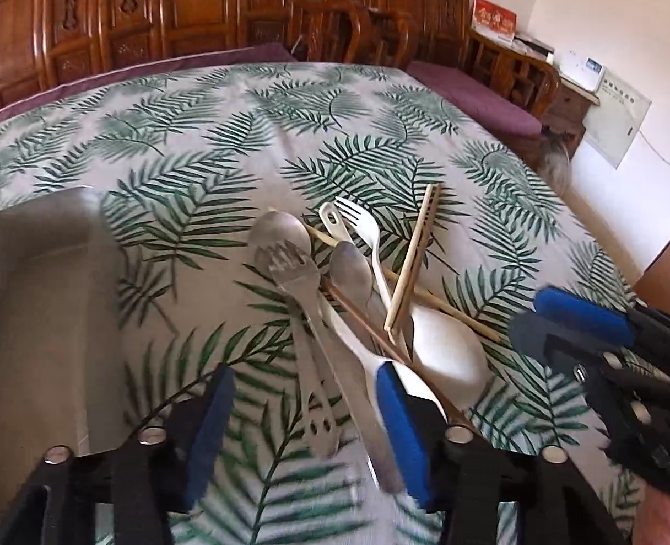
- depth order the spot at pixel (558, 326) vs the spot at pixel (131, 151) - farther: The spot at pixel (131, 151)
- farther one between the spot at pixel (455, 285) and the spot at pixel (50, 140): The spot at pixel (50, 140)
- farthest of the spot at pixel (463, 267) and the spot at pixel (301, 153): The spot at pixel (301, 153)
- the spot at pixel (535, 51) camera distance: 1213mm
